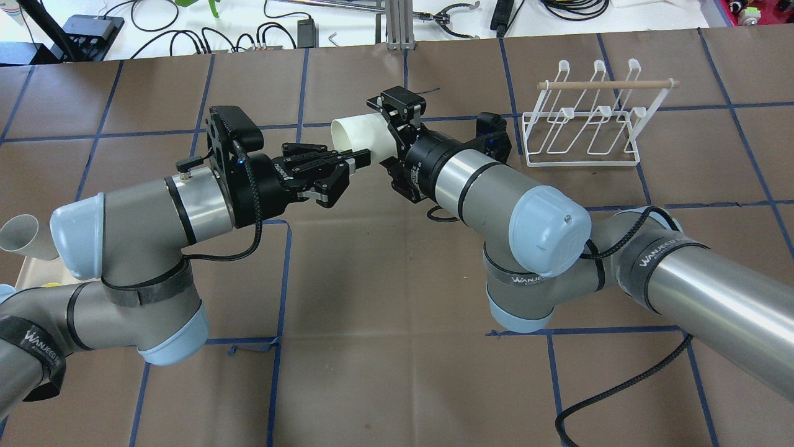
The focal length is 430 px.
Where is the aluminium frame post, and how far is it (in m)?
(399, 33), 1.027 m
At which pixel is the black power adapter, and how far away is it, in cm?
(306, 30), 121.6 cm
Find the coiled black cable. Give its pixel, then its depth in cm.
(570, 10), 120.6 cm
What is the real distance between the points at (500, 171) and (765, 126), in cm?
86.0
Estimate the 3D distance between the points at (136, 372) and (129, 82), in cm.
72.1
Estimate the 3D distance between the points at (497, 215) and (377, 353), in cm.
45.4
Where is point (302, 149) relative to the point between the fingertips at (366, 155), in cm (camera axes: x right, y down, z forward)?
-8.0, -0.5, -1.5
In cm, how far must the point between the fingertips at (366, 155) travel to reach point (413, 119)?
8.2
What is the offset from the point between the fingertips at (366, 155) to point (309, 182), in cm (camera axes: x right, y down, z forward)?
-6.0, 4.2, -7.1
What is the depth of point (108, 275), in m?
0.422
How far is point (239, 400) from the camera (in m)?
0.757
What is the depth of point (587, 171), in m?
0.906
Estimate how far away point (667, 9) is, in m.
1.182
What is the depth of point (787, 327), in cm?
30.2
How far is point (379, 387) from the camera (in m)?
0.751
